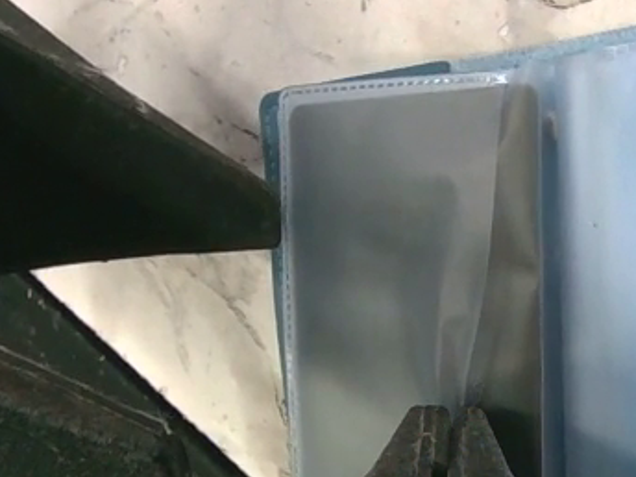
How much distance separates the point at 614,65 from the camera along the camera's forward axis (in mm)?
132

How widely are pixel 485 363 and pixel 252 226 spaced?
5.7cm

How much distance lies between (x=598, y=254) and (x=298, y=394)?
68 mm

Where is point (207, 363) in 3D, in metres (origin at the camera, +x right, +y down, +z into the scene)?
(-0.030, 0.036, 0.237)

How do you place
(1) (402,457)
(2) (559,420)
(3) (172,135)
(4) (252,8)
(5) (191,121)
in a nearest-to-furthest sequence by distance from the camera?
(1) (402,457) < (2) (559,420) < (3) (172,135) < (4) (252,8) < (5) (191,121)

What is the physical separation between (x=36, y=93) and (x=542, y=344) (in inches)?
4.16

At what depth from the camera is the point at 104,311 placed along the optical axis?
0.889 ft

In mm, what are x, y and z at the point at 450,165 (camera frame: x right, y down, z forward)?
(25, -14, 151)

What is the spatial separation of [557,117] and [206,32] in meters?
0.109

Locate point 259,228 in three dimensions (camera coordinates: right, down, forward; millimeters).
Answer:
(-11, -2, 174)

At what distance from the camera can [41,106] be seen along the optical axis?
167 mm

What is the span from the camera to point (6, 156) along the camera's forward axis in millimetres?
173

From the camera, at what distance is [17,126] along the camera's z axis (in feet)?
0.557

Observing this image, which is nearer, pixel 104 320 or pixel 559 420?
pixel 559 420

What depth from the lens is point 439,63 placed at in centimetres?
16.7

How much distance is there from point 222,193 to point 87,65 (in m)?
0.034

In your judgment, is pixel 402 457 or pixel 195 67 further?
pixel 195 67

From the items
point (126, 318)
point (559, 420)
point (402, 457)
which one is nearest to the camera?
point (402, 457)

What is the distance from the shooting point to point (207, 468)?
9.65 inches

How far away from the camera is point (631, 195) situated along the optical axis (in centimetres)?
13.0

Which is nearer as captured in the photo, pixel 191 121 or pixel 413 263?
pixel 413 263

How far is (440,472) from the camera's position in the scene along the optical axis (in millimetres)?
105

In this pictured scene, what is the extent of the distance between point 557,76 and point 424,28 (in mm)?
38
